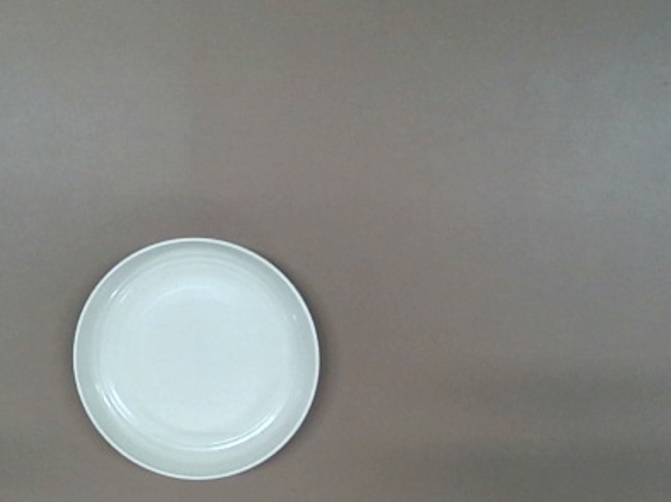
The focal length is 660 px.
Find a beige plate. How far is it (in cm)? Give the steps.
Pixel: (196, 358)
Opposite edges: (74, 359), (321, 359)
Apparent span = 321 - 74 = 247 px
Physical span ≈ 20.1 cm
Depth = focal length * physical span / apparent span = 660 * 20.1 / 247 = 53.7 cm
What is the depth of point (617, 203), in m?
0.530
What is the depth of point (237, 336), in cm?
54.9
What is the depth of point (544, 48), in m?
0.517
